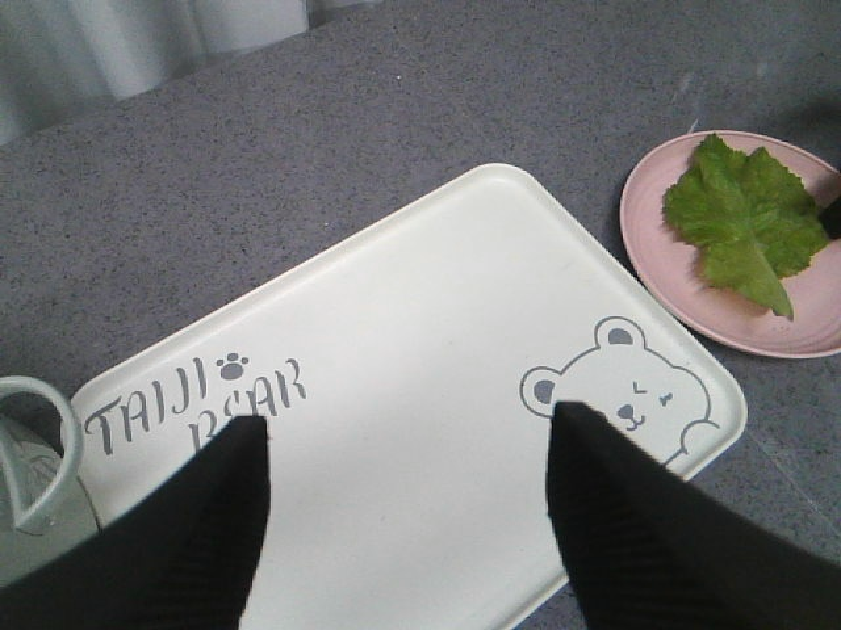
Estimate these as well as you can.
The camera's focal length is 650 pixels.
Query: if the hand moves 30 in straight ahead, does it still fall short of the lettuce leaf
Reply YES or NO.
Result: NO
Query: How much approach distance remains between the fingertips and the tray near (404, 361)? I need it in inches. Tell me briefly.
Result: Around 11.2 in forward.
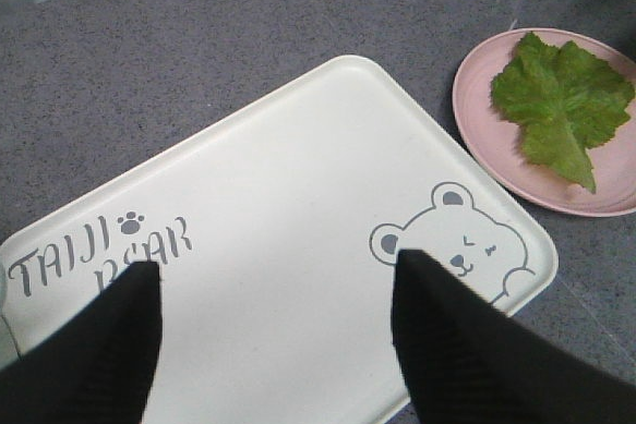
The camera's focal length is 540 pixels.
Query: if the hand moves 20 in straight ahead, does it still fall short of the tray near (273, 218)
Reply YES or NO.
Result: NO
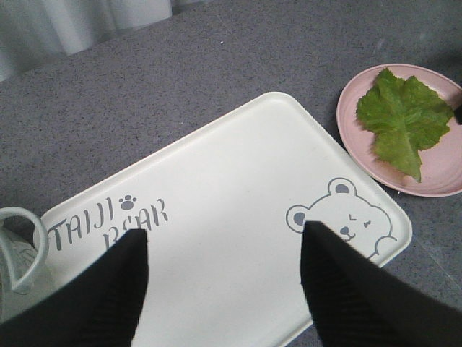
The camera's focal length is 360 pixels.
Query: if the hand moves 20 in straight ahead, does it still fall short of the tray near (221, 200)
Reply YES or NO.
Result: NO
